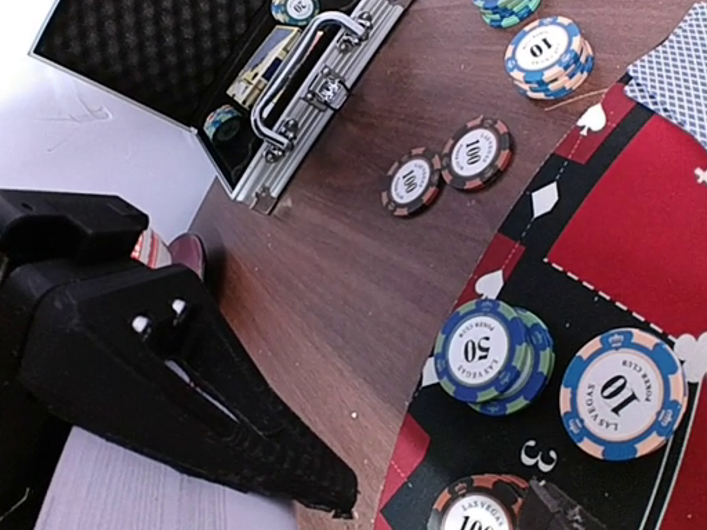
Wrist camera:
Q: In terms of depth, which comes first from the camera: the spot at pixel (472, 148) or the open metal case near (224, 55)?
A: The spot at pixel (472, 148).
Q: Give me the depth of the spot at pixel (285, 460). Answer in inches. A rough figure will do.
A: Roughly 4 in.
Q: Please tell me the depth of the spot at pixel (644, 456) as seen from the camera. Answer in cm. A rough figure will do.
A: Roughly 12 cm.
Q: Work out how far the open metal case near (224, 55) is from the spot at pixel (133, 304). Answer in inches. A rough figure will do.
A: Roughly 18 in.
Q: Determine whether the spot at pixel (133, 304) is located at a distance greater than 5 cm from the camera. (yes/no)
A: Yes.
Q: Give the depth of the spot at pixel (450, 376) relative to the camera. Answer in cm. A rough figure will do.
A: Roughly 17 cm.
